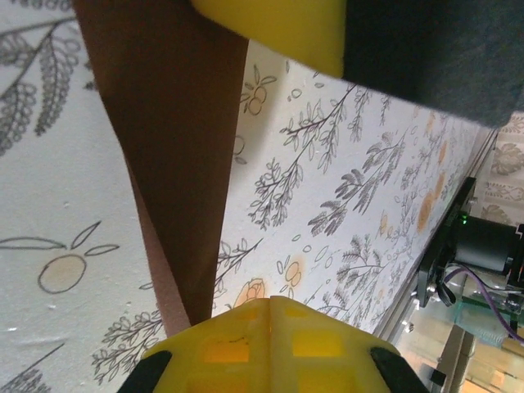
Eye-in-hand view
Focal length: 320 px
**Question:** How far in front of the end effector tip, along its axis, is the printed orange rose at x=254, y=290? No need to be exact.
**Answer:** 19 millimeters

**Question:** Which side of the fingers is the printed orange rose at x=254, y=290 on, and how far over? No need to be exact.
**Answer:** 6 millimeters to the left

